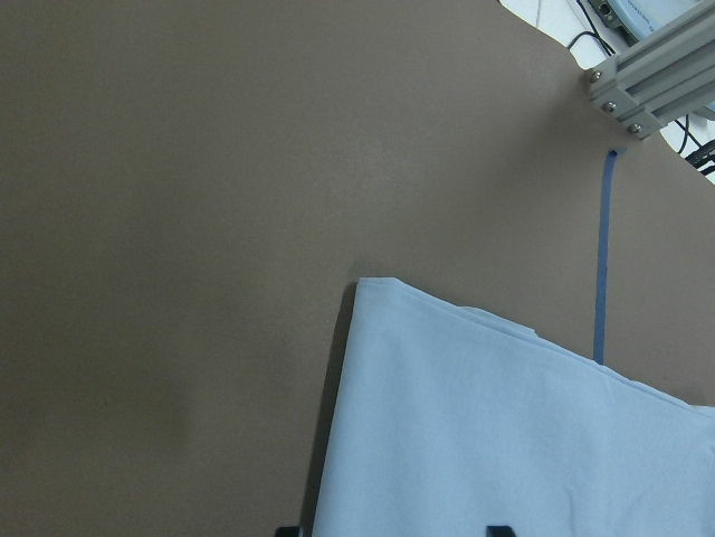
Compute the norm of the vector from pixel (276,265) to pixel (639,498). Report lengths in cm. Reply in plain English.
Measured in 3D, the distance from pixel (276,265) to pixel (639,498) is 26.7 centimeters.
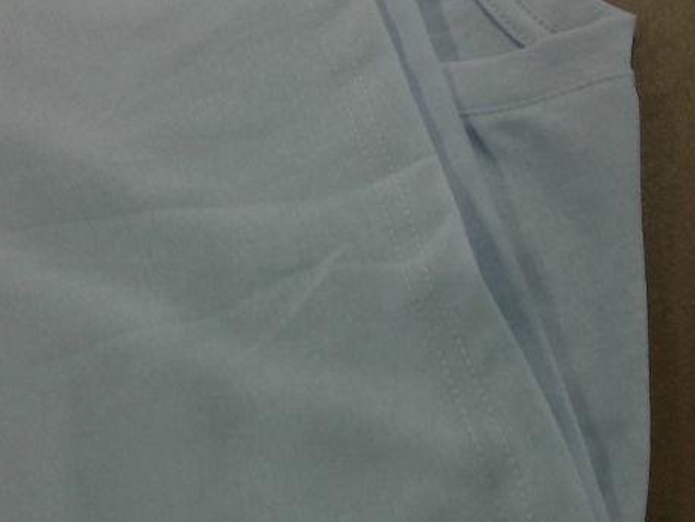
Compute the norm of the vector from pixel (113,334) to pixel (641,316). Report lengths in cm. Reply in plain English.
Measured in 3D, the distance from pixel (113,334) to pixel (641,316) is 15.1 centimeters.
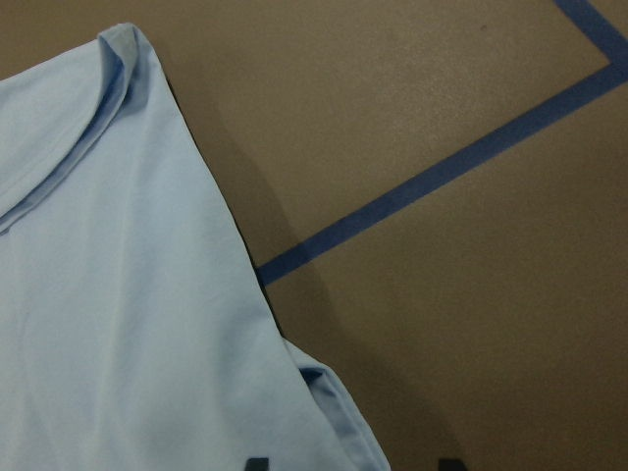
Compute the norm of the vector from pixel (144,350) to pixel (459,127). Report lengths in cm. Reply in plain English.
Measured in 3D, the distance from pixel (144,350) to pixel (459,127) is 17.6 centimeters.
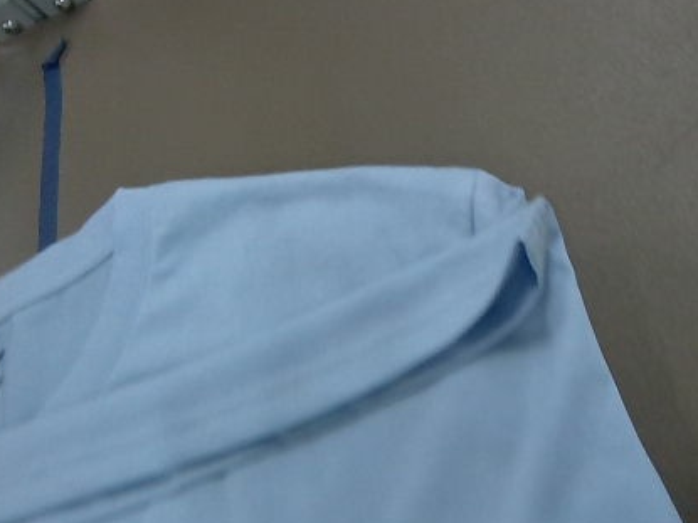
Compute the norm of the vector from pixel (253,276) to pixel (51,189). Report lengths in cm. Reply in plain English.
Measured in 3D, the distance from pixel (253,276) to pixel (51,189) is 12.8 centimeters.
